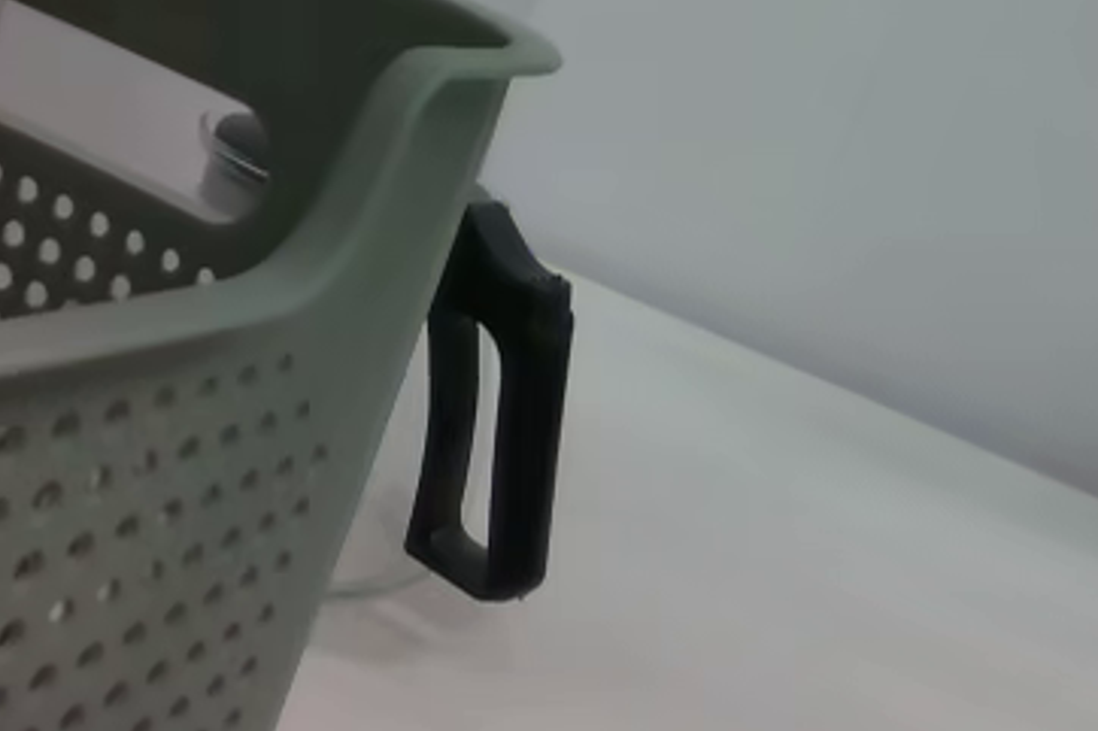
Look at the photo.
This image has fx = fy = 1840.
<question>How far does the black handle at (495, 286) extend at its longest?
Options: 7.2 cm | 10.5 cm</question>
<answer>10.5 cm</answer>
